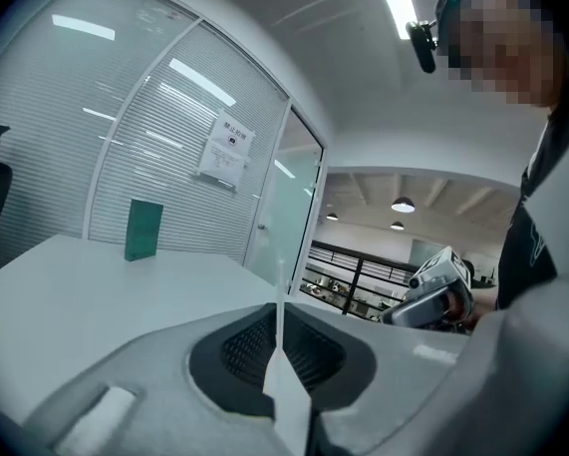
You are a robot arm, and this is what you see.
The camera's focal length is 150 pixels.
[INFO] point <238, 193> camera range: 44 in
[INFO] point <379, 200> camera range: 205 in
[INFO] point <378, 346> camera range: 2 in
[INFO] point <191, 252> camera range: 33 in
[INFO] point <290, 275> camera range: 80 in
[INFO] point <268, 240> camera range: 63 in
